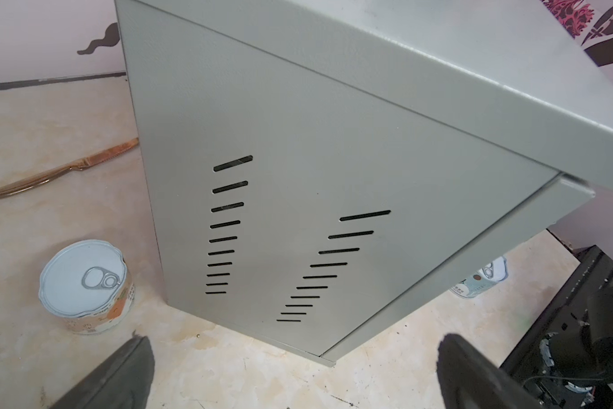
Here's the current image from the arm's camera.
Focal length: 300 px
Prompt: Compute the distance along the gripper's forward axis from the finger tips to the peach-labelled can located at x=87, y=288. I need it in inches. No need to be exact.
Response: 6 inches.

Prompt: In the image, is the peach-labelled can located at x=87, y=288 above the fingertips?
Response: Yes.

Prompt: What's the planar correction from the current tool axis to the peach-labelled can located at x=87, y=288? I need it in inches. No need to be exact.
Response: Left: 8 inches; down: 5 inches.

